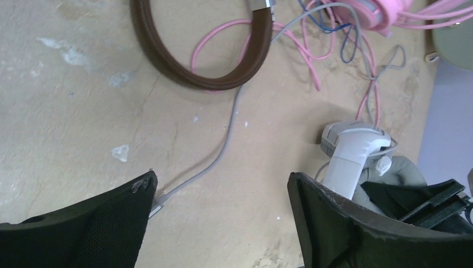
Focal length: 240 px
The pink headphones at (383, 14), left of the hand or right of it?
right
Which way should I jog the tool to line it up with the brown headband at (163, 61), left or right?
left
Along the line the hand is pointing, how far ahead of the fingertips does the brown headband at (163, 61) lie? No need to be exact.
0.11 m
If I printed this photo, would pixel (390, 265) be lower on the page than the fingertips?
yes
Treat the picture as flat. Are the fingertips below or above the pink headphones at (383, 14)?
below
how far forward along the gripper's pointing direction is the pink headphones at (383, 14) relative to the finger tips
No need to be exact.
0.25 m
